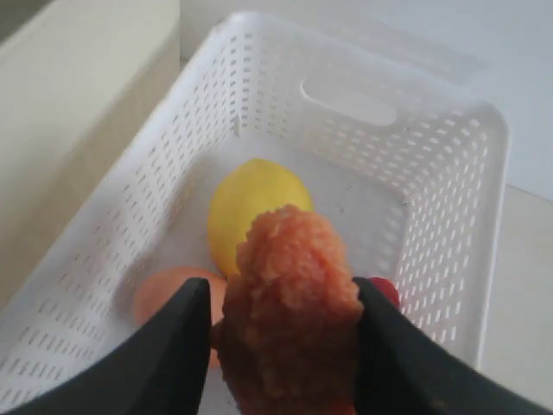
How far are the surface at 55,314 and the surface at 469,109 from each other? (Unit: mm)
approximately 204 millimetres
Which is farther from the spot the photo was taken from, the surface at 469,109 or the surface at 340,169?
the surface at 340,169
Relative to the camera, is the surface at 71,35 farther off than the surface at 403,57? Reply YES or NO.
NO
